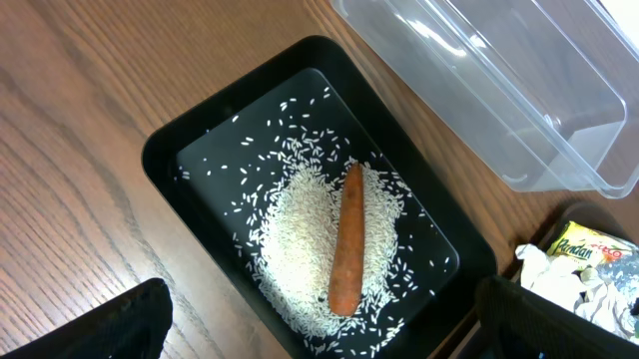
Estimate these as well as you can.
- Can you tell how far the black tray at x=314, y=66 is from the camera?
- 30.3 centimeters
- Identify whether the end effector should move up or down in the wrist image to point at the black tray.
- Up
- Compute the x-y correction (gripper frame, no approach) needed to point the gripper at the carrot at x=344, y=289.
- 1.9 centimeters to the right / 12.3 centimeters down
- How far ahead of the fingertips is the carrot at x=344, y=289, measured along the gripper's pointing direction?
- 12.6 centimeters
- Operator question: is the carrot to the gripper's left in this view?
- No
